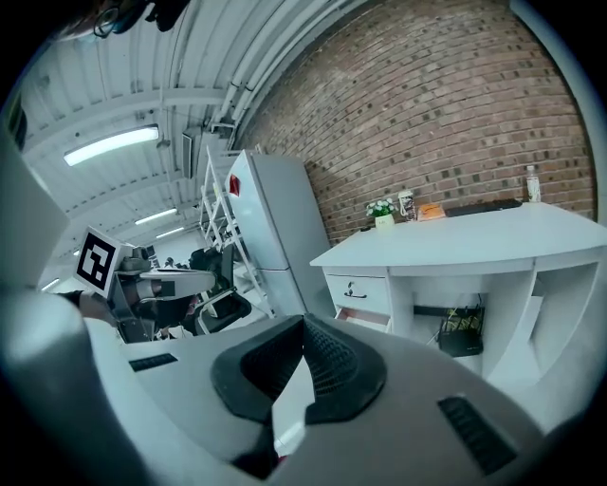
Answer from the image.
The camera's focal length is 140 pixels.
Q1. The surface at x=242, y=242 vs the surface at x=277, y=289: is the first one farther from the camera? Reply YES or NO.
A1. YES

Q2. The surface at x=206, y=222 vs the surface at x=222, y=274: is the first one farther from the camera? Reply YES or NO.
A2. YES

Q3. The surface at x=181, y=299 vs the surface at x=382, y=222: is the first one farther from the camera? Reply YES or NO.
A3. NO

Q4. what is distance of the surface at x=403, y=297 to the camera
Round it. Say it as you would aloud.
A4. sixty-four centimetres

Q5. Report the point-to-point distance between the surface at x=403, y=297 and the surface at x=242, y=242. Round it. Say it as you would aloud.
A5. one hundred thirty-three centimetres

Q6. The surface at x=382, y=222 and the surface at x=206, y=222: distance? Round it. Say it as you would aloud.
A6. three hundred eighty-three centimetres

